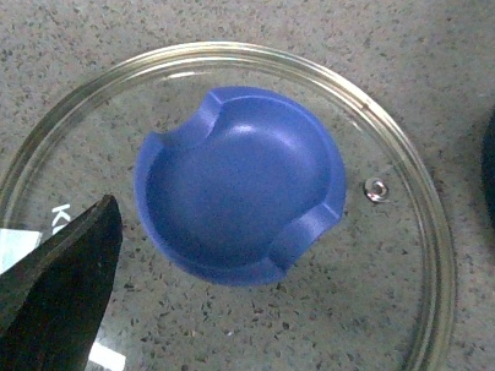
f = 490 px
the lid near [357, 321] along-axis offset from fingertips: 3.6 centimeters
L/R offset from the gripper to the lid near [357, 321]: 2.3 centimeters to the right
